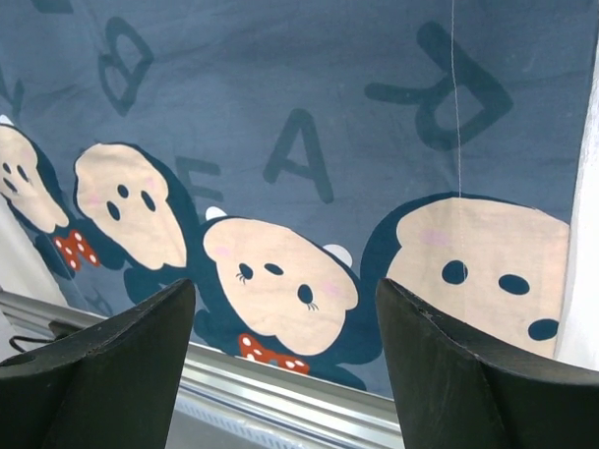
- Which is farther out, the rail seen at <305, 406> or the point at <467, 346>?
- the rail seen at <305, 406>
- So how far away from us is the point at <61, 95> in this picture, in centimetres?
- 32.1 cm
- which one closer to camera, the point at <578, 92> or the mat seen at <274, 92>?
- the point at <578, 92>
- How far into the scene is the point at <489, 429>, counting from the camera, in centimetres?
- 6.7 cm
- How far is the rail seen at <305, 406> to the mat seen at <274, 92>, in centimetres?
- 31.5 cm
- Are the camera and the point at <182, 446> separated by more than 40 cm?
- yes
